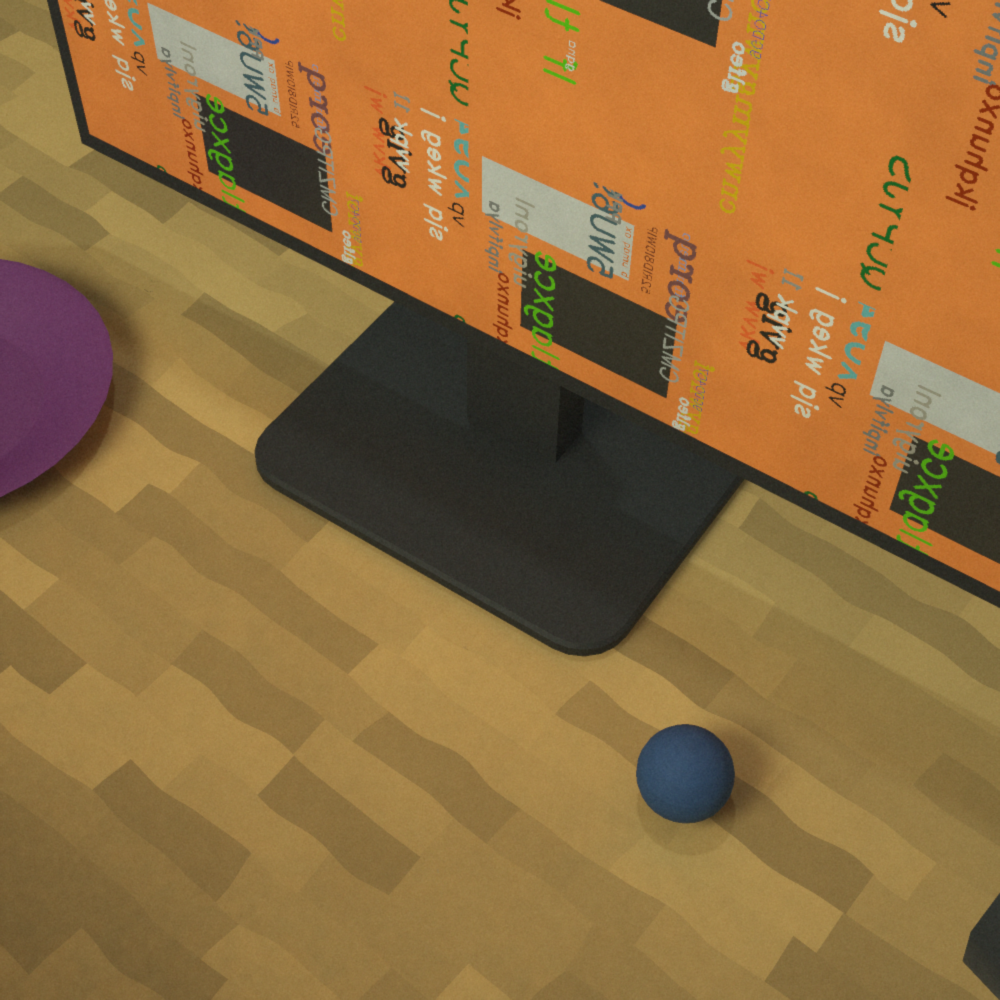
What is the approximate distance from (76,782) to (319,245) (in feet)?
0.93

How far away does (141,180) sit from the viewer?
3.187 feet

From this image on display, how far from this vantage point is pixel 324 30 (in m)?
0.69

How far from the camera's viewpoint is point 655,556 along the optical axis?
793mm

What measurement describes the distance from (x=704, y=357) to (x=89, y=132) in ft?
1.21

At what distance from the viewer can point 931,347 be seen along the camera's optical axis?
2.010 ft

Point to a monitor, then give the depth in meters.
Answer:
(603, 261), 0.688 meters

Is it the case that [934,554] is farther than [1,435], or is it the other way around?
[1,435]

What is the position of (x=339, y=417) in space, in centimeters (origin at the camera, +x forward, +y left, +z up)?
(84.5, 8.4, 4.3)

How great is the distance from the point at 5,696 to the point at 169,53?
311mm

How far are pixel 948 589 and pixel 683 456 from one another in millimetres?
147

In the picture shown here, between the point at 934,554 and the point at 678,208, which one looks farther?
the point at 934,554

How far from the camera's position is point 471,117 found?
675 millimetres

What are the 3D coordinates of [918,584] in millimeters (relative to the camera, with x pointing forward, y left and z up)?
(797, -206, -41)

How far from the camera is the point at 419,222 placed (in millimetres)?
743

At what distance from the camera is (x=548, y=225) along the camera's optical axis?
69.3cm

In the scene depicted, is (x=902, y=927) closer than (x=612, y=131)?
No

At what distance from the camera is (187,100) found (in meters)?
0.79
